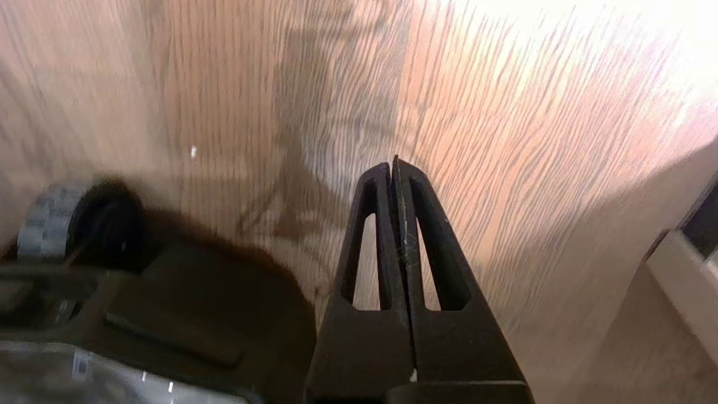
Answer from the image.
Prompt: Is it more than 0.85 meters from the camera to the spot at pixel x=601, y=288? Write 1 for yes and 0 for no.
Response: 0

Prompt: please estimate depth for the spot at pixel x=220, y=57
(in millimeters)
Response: 421

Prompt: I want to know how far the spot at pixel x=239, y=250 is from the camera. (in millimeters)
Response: 576

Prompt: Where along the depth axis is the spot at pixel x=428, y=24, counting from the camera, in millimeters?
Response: 396

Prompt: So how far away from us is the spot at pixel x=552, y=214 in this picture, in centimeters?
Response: 52.8

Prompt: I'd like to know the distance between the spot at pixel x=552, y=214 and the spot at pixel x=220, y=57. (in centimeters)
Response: 42.4

